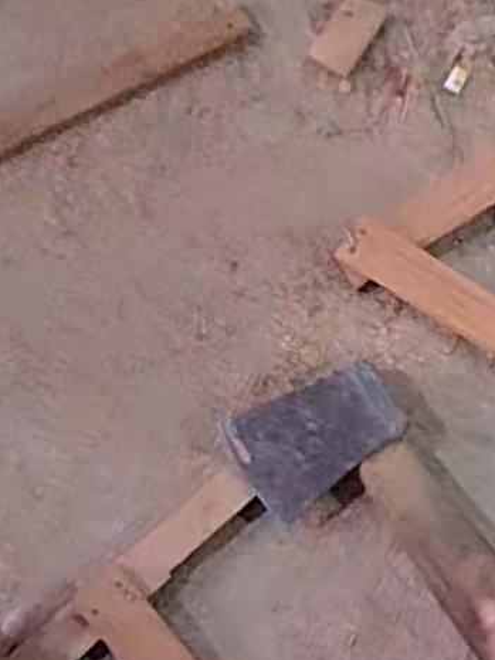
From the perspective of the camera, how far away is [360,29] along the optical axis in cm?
70.7

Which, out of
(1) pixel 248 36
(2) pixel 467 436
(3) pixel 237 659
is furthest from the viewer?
(1) pixel 248 36

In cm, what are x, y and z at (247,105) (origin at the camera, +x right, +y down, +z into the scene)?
(0.0, -16.6, 67.9)

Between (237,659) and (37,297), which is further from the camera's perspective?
(37,297)

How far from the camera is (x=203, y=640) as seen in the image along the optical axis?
1.839ft

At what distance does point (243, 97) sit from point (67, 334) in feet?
0.729

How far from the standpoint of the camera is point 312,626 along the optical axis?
22.41 inches

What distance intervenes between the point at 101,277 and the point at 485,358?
27.4cm

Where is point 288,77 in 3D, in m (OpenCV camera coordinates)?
(0.031, -0.190, 0.688)

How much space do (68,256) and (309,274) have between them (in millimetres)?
170

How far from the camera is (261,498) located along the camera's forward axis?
57.5 centimetres

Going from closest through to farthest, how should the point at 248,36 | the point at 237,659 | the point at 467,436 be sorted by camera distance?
the point at 237,659, the point at 467,436, the point at 248,36

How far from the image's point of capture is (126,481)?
1.927 ft

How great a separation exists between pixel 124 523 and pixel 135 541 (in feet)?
0.047

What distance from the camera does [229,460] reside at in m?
0.582

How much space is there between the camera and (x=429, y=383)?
2.056 ft

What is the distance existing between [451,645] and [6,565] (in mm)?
287

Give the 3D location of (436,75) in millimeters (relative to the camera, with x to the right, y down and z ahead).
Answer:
(144, -193, 698)

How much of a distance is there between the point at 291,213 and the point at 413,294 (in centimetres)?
10.4

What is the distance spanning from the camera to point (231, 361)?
622 millimetres

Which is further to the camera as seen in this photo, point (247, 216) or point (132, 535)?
point (247, 216)

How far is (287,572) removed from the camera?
22.56 inches
